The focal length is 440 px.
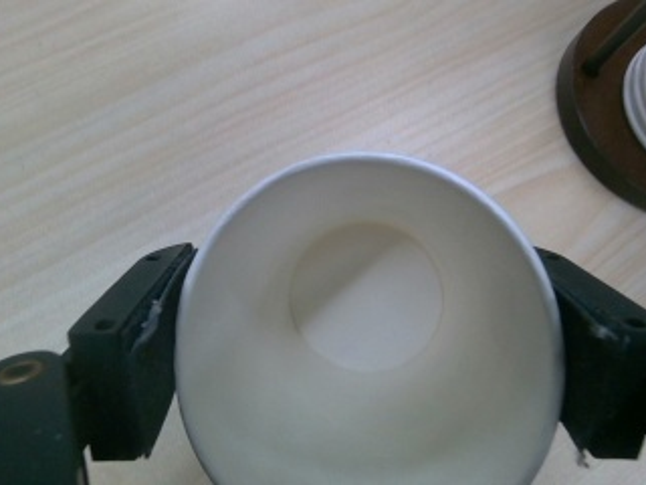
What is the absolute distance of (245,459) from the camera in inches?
3.15

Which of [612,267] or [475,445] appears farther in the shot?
[612,267]

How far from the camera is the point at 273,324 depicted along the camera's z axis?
117 mm

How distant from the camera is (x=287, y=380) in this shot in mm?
105

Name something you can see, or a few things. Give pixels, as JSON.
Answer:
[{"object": "white paper cup", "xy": [368, 334]}]

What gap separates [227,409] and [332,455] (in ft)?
0.08

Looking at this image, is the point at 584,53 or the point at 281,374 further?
the point at 584,53

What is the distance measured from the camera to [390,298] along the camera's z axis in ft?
0.43

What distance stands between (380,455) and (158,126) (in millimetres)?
150

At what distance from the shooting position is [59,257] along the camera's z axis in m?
0.16

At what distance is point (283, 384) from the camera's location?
10.1 cm

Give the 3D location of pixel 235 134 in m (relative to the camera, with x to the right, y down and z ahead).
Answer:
(-0.037, -0.045, 0.180)

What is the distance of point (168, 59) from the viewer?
0.610ft

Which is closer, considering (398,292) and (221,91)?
(398,292)

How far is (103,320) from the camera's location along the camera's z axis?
2.61 inches

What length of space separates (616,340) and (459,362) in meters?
0.04

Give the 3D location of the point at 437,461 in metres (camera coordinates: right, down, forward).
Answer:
(0.022, 0.043, 0.085)

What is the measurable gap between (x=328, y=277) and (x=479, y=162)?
3.72 inches
